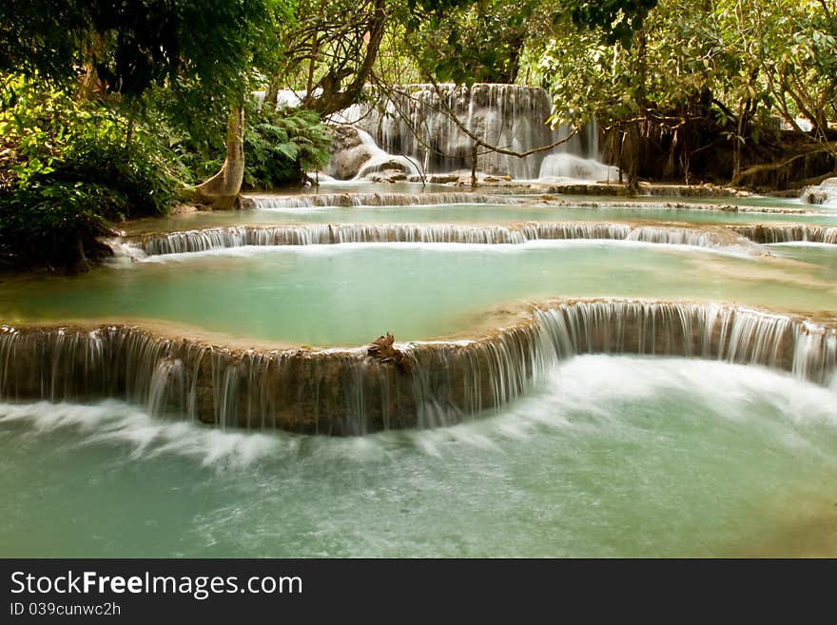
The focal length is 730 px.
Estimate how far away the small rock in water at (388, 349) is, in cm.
508.6
